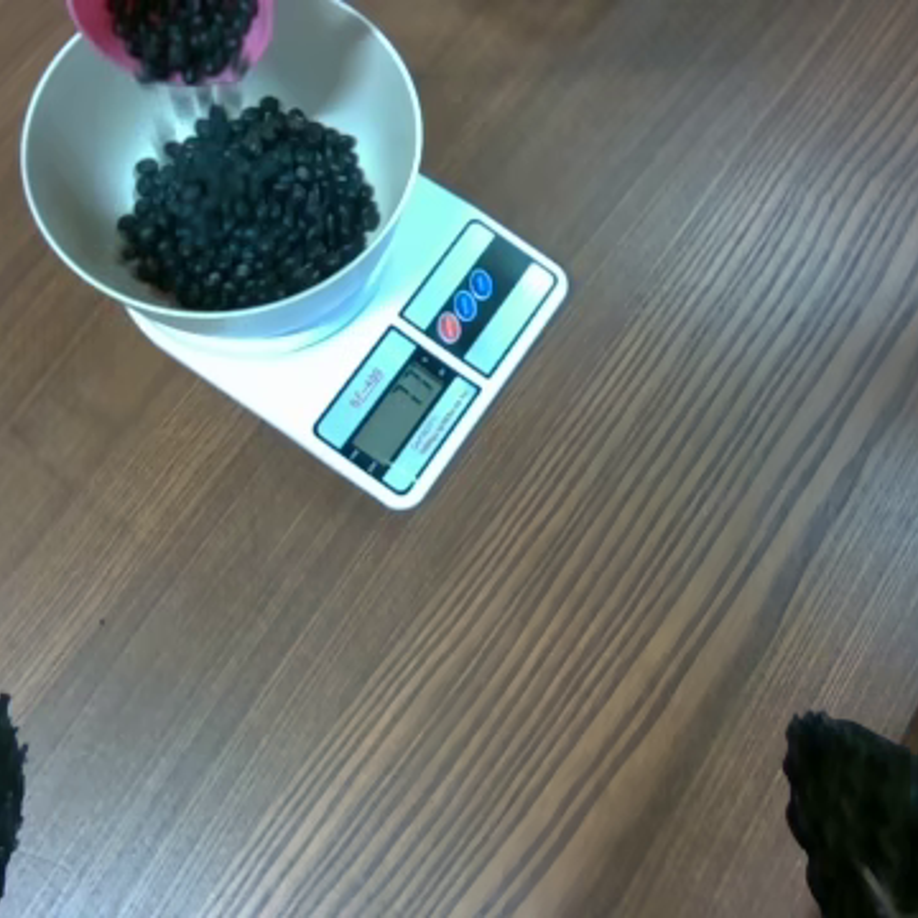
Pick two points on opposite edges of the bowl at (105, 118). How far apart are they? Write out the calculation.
Physical span ≈ 16.3 cm
Edges: (31, 211), (418, 147)
Apparent span = √((418 − 31)² + (211 − 147)²) = 392 px
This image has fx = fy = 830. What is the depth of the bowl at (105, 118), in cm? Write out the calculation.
Distance = focal length × physical span / apparent span = 830 × 16.3 / 392 = 34.5 cm
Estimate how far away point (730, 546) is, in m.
0.409
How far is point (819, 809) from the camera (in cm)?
9.4
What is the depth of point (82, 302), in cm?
43.5
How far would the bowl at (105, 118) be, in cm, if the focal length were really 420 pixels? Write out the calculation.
Distance = focal length × physical span / apparent span = 420 × 16.3 / 392 = 17.5 cm
